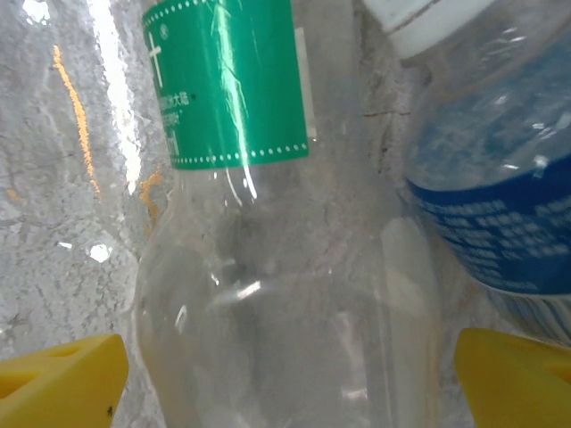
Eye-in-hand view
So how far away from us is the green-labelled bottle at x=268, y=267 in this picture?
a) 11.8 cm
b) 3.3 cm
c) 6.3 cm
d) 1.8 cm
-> a)
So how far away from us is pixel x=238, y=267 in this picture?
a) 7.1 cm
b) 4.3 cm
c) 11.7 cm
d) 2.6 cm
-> c)
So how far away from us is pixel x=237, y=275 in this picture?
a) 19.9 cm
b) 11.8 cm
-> b)
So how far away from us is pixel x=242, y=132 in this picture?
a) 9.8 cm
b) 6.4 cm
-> b)
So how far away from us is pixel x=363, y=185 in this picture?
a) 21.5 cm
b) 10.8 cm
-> b)
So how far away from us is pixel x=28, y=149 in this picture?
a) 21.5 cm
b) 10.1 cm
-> b)
